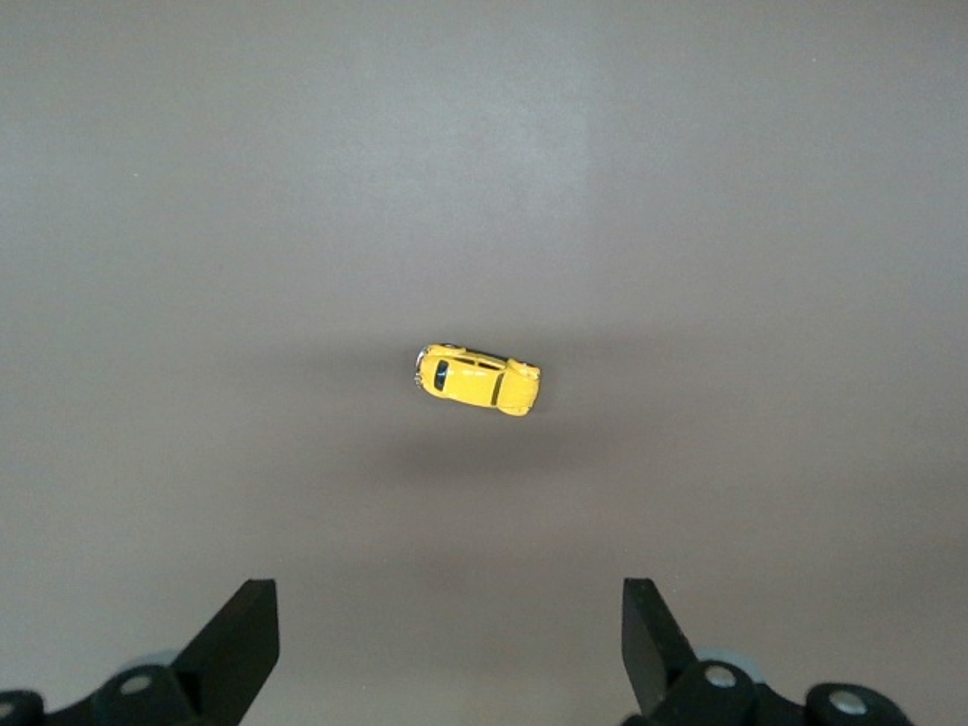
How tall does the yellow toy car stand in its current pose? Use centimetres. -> 3.3
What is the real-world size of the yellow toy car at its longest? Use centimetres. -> 10.8
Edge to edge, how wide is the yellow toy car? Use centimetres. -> 4.6
